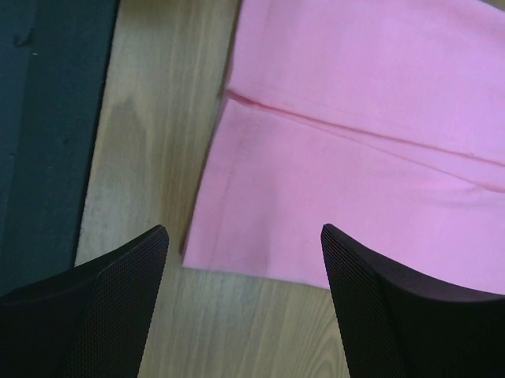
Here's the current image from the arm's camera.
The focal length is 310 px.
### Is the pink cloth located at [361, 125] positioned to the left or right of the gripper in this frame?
Right

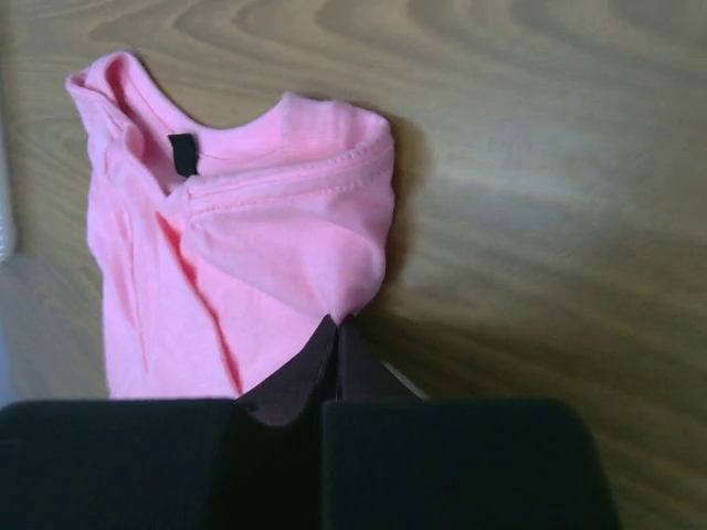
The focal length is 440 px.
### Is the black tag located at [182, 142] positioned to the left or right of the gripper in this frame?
Left

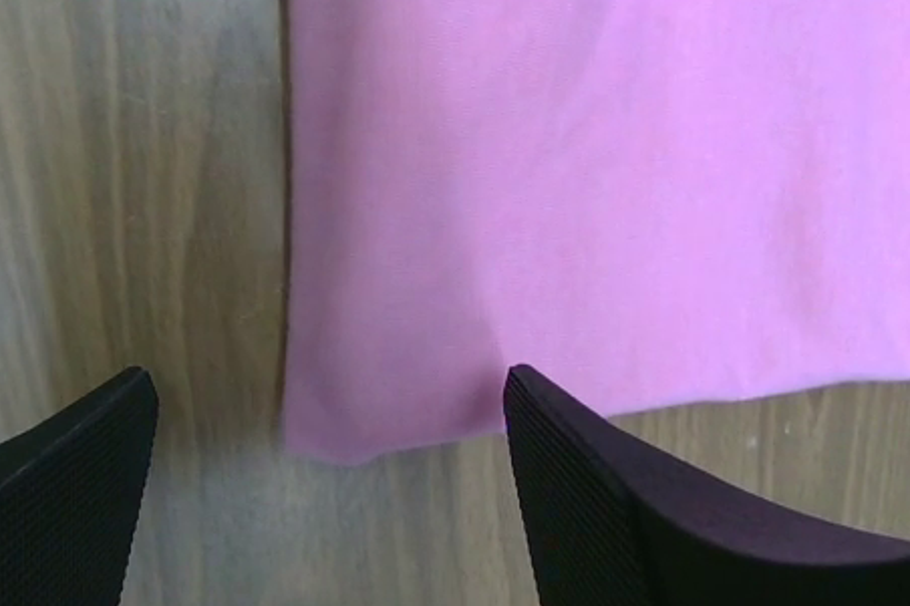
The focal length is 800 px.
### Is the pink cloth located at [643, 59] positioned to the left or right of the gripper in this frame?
Right

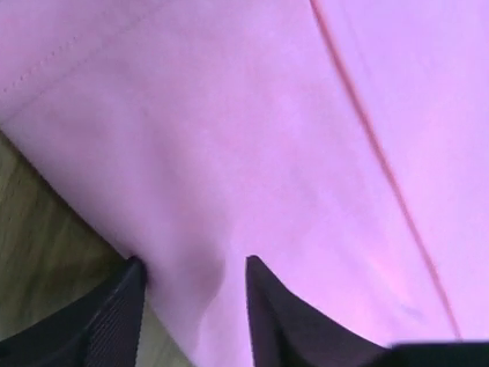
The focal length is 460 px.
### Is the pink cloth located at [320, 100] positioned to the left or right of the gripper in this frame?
Right

